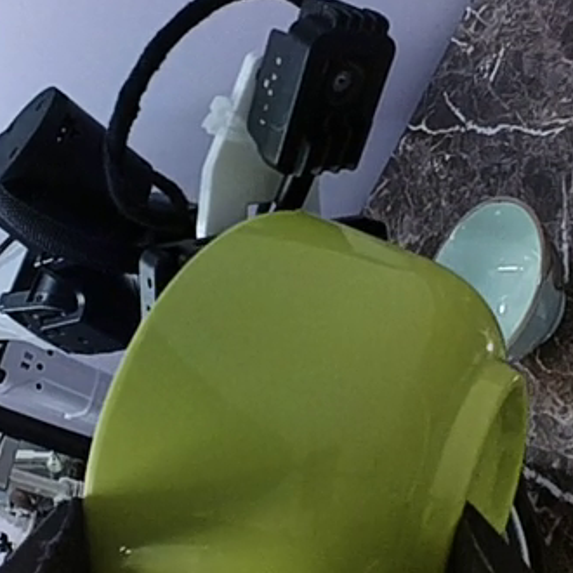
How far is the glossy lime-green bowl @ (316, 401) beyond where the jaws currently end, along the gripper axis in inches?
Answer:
0.3 inches
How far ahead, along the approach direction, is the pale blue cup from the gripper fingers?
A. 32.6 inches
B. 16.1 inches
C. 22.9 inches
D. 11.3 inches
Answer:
D
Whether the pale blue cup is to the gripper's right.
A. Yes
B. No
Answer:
A
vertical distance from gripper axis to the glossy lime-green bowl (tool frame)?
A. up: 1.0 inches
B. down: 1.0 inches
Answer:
A
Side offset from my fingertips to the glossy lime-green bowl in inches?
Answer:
right: 0.3 inches
